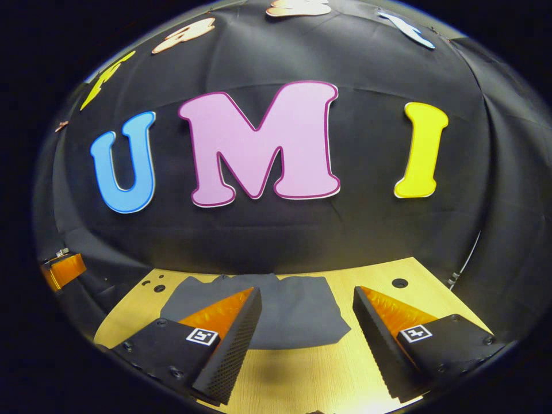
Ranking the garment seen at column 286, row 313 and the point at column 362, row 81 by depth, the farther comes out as the garment seen at column 286, row 313.
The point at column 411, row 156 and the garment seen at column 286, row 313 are 22.0 in apart.
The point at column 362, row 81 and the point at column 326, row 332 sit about 25.8 in from each other.
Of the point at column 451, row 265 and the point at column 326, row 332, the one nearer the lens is the point at column 326, row 332.
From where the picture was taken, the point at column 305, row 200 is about 17.0 in away.
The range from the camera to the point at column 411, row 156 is 14.0 in.
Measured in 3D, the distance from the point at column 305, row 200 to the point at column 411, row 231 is 15.1 in.
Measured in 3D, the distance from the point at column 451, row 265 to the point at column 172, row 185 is 40.1 in.
